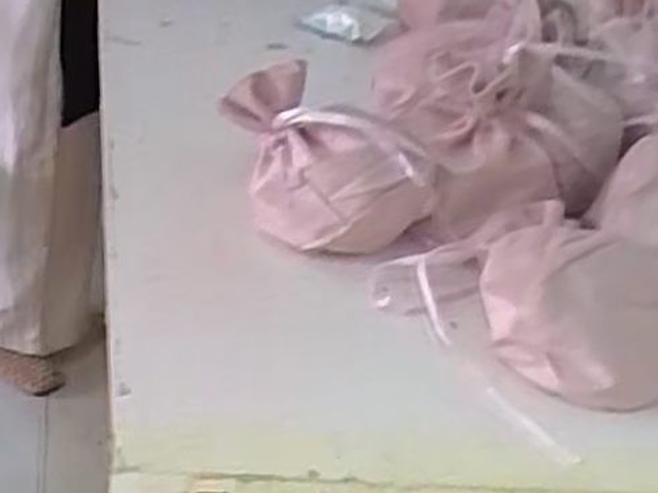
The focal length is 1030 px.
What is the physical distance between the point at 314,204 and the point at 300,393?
14.4cm

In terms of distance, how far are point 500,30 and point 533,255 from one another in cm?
20.1

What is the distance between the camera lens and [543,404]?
0.575 metres

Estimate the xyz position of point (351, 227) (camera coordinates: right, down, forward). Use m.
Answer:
(0.012, -0.011, 0.635)

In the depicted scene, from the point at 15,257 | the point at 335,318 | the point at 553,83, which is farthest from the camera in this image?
the point at 15,257

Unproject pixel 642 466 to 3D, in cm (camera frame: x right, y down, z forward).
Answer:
(15.4, 11.1, 55.2)

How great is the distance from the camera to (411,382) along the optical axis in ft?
1.832

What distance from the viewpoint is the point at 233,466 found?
485 millimetres

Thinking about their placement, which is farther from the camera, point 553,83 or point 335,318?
point 553,83

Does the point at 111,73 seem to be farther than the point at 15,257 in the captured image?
No

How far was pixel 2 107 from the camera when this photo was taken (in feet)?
4.189

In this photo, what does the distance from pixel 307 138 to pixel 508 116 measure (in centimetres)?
12.2

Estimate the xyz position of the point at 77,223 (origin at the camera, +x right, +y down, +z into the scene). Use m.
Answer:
(-0.338, -0.033, 1.368)

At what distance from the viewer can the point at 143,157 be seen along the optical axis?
28.98 inches

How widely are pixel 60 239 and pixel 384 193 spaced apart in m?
0.862

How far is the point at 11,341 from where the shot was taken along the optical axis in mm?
1458

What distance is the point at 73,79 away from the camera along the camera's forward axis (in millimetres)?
1171

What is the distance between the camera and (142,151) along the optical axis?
743 mm

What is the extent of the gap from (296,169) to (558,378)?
0.191m

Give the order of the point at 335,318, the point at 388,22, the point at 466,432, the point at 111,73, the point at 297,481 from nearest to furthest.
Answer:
the point at 297,481 → the point at 466,432 → the point at 335,318 → the point at 111,73 → the point at 388,22

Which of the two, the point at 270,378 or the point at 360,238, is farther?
the point at 360,238

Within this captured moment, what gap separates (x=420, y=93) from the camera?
0.735 metres

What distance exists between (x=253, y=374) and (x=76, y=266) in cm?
94.1
